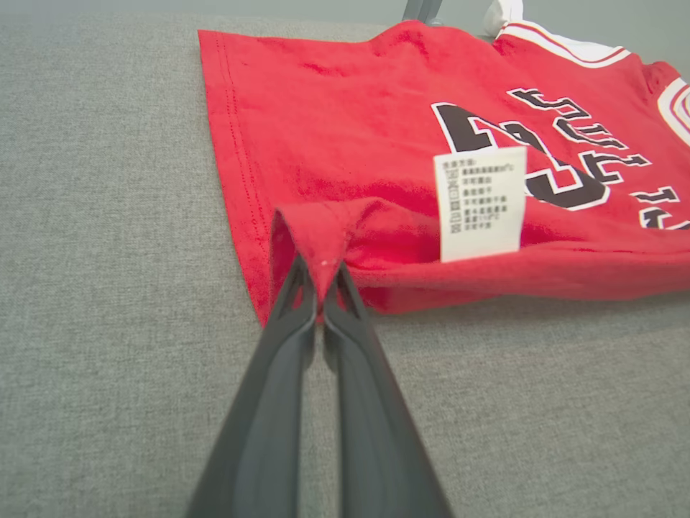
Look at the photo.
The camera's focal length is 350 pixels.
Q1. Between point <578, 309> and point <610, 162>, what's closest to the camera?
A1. Point <578, 309>

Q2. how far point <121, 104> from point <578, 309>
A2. 28.3 centimetres

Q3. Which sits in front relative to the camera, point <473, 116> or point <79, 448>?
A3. Point <79, 448>

